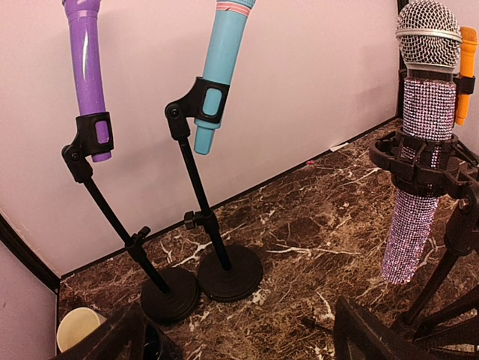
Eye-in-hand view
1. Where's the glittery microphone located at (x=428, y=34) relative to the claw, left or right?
I'm going with right.
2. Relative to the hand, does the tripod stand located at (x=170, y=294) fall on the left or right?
Pretty sure it's left.
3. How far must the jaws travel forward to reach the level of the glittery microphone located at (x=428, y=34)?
About 7.5 cm.
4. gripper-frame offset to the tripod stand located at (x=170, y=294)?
Shift 11.1 cm left, 25.0 cm down and 22.4 cm forward.
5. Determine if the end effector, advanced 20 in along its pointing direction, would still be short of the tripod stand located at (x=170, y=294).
no
